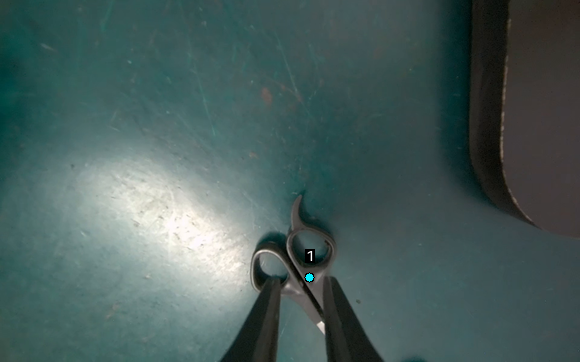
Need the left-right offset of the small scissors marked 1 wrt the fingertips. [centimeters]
1.0 cm to the right.
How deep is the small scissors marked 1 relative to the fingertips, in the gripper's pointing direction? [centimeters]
2.3 cm.
